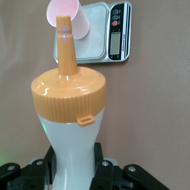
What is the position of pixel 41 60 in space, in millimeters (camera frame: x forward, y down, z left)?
(473, -110, 167)

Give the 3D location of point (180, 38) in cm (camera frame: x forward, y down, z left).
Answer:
(34.1, -12.4, -18.5)

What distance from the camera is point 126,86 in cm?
37.2

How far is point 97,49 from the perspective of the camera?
369 mm

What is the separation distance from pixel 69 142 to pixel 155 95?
29.5cm

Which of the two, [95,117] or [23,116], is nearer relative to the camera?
[95,117]

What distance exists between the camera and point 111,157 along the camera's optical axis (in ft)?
1.21

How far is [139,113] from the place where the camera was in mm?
356

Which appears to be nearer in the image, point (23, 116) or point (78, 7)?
point (78, 7)

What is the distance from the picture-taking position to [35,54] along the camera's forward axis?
48.4 centimetres

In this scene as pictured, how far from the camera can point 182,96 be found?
0.33 metres

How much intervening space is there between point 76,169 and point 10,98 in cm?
48.5

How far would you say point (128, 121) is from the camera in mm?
364

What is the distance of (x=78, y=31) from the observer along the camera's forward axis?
34.5 centimetres

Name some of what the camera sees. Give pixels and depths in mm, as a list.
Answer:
- sauce bottle (68,119): 85 mm
- scale (96,39): 372 mm
- pink cup (74,17): 298 mm

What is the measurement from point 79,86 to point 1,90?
21.70 inches

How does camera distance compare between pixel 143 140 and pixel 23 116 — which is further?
pixel 23 116

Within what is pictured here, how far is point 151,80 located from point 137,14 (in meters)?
0.17
